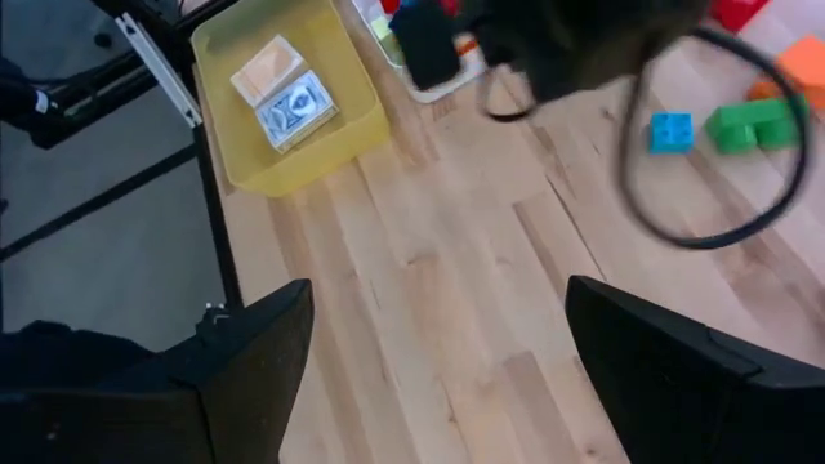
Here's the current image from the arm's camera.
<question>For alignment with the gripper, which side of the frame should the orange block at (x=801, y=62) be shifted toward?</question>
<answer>Left.</answer>
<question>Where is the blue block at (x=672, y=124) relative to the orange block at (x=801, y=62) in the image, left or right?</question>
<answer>Left.</answer>
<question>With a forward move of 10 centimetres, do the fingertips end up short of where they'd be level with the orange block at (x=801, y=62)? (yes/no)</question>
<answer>Yes.</answer>
